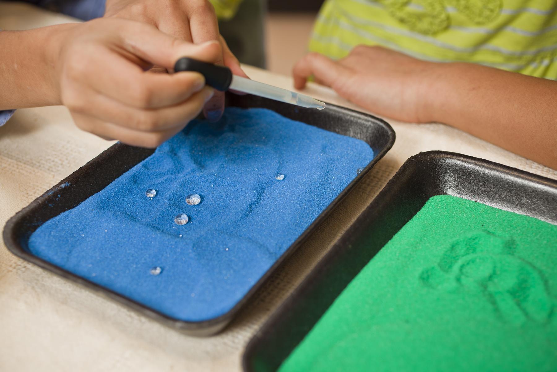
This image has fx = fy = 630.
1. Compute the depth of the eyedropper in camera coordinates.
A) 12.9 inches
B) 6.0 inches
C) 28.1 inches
A
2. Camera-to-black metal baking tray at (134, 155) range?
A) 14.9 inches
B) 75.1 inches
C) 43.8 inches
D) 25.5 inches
A
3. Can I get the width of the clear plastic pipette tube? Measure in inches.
0.3 inches
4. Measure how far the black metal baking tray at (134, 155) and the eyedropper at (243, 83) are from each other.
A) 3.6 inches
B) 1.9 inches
A
